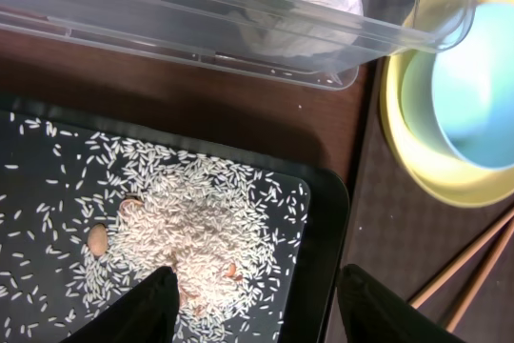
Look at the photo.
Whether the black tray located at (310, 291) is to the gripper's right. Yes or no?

Yes

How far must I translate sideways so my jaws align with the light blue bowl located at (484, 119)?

Right by 205 mm

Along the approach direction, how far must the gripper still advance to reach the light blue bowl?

~196 mm

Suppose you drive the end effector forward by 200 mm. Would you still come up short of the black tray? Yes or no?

No

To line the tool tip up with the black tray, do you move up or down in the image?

Down

